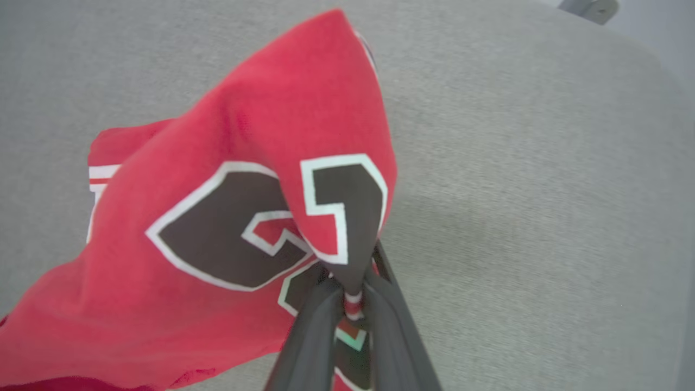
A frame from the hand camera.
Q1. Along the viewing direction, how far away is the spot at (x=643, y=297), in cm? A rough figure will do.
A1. 20 centimetres.

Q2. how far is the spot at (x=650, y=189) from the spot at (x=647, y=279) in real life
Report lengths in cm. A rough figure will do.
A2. 8 centimetres.

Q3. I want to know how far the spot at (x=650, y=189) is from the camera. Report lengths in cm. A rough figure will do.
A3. 22 centimetres.

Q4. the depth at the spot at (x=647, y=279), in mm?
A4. 205 millimetres.

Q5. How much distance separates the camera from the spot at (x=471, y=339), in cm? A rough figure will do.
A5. 18 centimetres.

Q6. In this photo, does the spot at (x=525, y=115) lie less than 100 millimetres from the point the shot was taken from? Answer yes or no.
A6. No.

